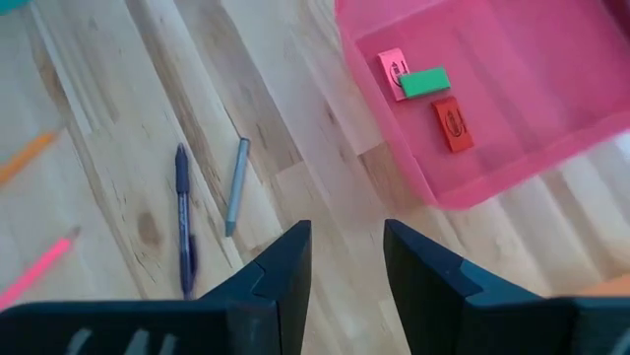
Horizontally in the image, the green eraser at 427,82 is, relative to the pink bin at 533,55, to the left.
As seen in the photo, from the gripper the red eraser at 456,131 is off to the right.
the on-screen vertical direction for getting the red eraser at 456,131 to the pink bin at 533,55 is up
